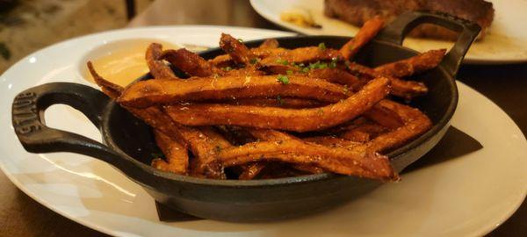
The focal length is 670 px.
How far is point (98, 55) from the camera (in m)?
0.48
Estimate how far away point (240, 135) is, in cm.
34.2
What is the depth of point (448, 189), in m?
0.35
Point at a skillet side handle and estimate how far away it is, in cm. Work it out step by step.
Position in the image: (57, 137)
Edge pixels: (11, 108), (118, 154)
Size in the image = √((118 − 11)² + (154 − 108)²) = 116 px
Physical size ≈ 5.1 cm
Depth = focal length × physical size / size in the image = 670 × 5.1 / 116 = 29.5 cm
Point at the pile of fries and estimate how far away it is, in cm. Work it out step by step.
Position in the image: (277, 108)
Edge pixels: (109, 95), (422, 113)
Size in the image = √((422 − 109)² + (113 − 95)²) = 314 px
Physical size ≈ 15.4 cm
Depth = focal length × physical size / size in the image = 670 × 15.4 / 314 = 32.9 cm
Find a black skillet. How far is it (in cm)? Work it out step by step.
Position in the image: (241, 195)
Edge pixels: (26, 149), (455, 107)
Size in the image = √((455 − 26)² + (149 − 107)²) = 431 px
Physical size ≈ 19.6 cm
Depth = focal length × physical size / size in the image = 670 × 19.6 / 431 = 30.5 cm
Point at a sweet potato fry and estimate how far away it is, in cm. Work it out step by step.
Position in the image: (228, 89)
Edge pixels: (119, 96), (342, 88)
Size in the image = √((342 − 119)² + (96 − 88)²) = 223 px
Physical size ≈ 10.8 cm
Depth = focal length × physical size / size in the image = 670 × 10.8 / 223 = 32.4 cm
